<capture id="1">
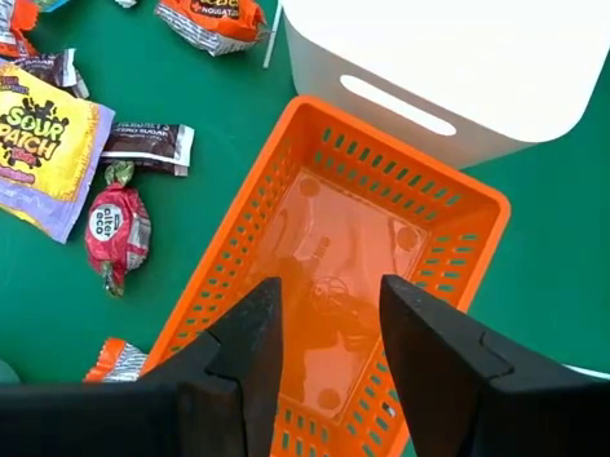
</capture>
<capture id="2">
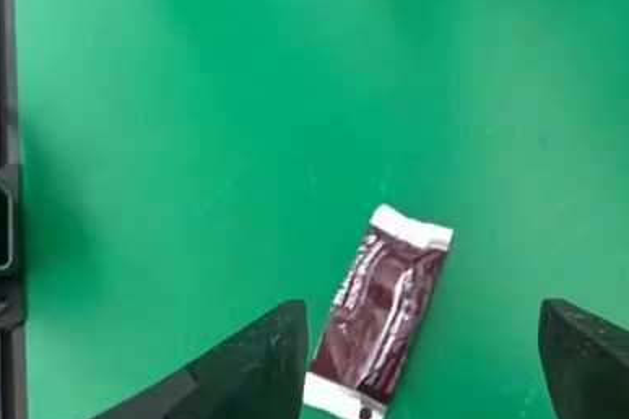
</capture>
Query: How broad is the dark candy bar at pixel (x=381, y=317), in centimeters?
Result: 3.2
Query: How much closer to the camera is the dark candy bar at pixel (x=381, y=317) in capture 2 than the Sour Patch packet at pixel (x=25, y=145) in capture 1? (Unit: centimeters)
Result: 4.1
